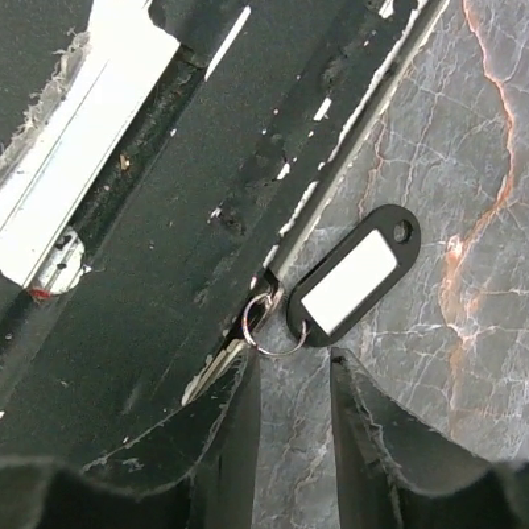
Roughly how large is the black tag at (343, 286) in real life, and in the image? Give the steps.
True size ≈ 4.9 cm
Endpoints: (294, 335), (413, 217)
Size in pixels = √((413 - 294)² + (335 - 217)²) = 168 px
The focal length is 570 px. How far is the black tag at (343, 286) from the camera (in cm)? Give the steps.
Distance from the camera = focal length × true size / size in pixels = 570 × 4.9 / 168 = 16.6 cm
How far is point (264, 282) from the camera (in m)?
0.15
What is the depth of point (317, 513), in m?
0.17
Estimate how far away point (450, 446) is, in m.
0.09
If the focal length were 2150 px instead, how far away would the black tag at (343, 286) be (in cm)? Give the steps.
Distance from the camera = focal length × true size / size in pixels = 2150 × 4.9 / 168 = 62.7 cm
